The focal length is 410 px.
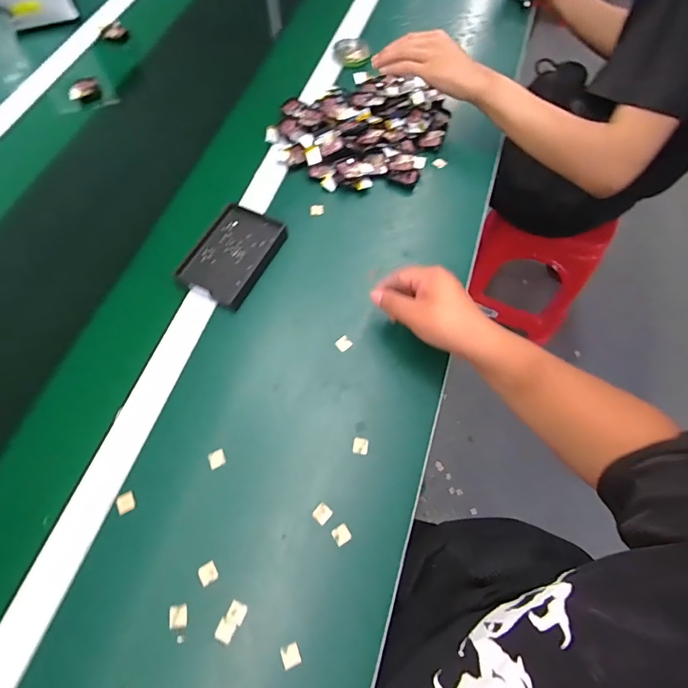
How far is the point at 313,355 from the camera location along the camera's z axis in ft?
1.637

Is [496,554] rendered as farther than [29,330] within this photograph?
No

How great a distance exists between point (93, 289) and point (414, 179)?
0.589m

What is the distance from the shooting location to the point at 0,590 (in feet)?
1.331

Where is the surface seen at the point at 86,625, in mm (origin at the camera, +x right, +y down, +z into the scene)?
(-238, 260, 382)

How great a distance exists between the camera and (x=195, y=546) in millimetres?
411

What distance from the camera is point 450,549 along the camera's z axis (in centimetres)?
49.2

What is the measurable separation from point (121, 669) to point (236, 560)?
0.127 metres

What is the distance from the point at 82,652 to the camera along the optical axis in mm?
374

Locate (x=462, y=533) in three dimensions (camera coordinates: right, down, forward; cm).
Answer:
(14.9, 23.8, 51.8)

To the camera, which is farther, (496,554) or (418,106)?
(418,106)

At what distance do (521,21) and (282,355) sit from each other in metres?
0.832

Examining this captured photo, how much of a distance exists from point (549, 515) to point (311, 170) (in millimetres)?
1110

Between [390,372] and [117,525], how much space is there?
1.093 feet

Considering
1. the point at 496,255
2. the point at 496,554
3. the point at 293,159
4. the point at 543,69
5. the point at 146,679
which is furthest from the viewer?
the point at 496,255

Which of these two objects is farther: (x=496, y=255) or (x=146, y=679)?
(x=496, y=255)

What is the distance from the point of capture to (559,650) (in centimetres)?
24.3

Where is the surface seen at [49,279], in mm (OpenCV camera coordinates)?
(-480, -104, 673)

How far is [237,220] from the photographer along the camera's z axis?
0.563m

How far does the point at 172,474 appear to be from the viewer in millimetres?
437

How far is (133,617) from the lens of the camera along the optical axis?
385 millimetres

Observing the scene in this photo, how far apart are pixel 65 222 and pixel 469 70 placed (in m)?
0.679

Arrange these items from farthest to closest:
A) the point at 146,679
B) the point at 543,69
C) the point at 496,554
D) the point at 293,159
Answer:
the point at 543,69, the point at 293,159, the point at 496,554, the point at 146,679
